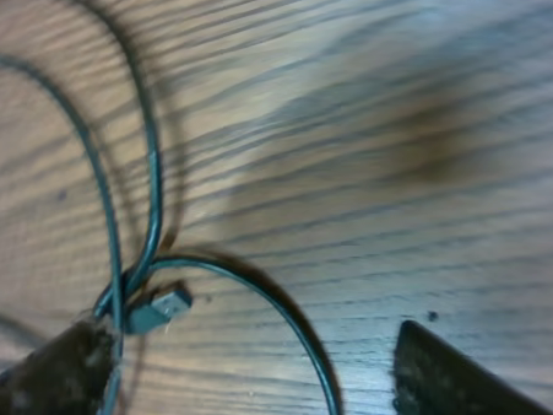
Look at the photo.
How far should the jaws open to grab the plug at <152, 312>? Tell me briefly.
Answer: About 1.4 centimetres, judging by the image.
Please report the distance between the lens and the plug at <152, 312>. Tell me briefly.
Answer: 17.8 centimetres.
